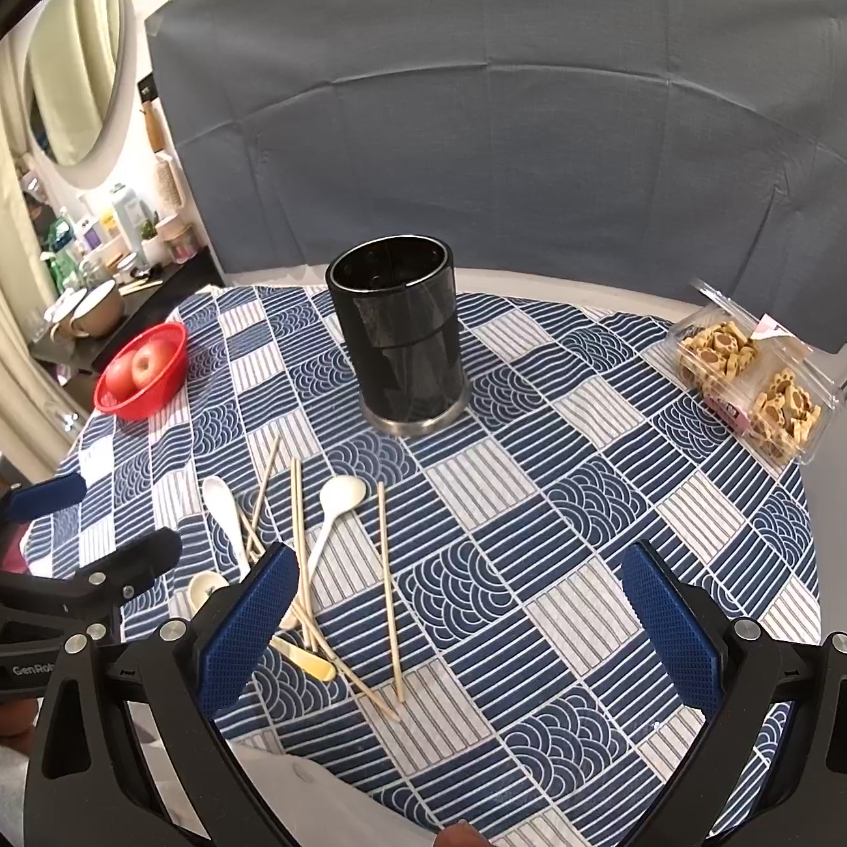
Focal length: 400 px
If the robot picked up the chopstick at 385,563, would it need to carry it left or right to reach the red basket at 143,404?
left
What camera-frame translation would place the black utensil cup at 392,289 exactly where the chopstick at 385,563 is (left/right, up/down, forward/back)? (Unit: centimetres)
left by 1.2 centimetres; down by 20.9 centimetres; forward by 3.9 centimetres
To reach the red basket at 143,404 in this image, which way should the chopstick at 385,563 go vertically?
up
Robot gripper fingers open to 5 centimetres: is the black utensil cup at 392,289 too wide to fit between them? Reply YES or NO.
YES
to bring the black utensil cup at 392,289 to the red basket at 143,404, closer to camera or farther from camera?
farther
